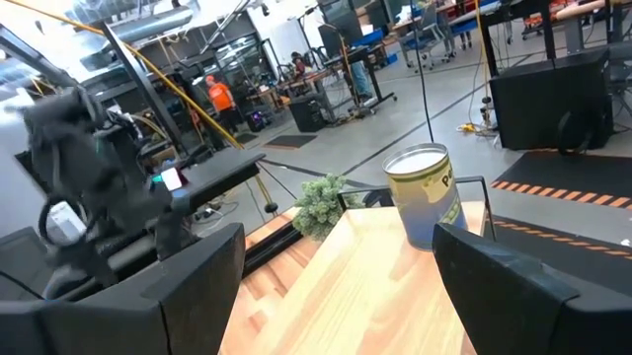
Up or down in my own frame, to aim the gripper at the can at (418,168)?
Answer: Down
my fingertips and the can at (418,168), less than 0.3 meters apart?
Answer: Yes
